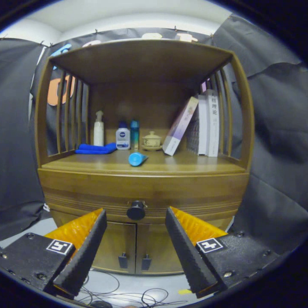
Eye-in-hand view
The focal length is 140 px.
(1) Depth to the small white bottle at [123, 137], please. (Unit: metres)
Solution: 0.657
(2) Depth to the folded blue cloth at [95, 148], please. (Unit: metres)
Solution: 0.573
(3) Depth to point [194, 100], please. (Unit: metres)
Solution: 0.475
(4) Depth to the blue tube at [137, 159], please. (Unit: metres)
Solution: 0.338
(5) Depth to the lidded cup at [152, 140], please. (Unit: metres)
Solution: 0.646
